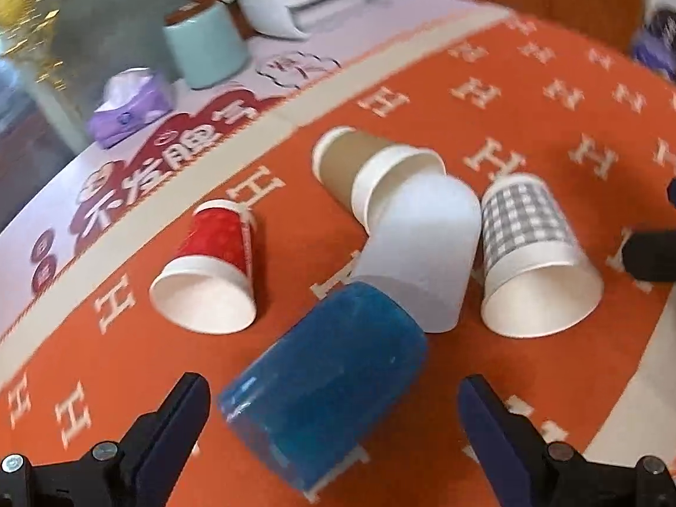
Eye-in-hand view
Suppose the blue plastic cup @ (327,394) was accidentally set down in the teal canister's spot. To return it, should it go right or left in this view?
right
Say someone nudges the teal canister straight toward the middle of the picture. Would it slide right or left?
right
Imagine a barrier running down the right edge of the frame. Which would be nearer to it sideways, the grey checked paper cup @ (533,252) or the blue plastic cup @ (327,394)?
the grey checked paper cup
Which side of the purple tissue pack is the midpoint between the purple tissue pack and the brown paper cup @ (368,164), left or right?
right
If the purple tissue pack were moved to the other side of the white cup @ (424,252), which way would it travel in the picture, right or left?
right
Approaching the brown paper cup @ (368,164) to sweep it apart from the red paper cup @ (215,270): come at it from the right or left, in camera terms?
left
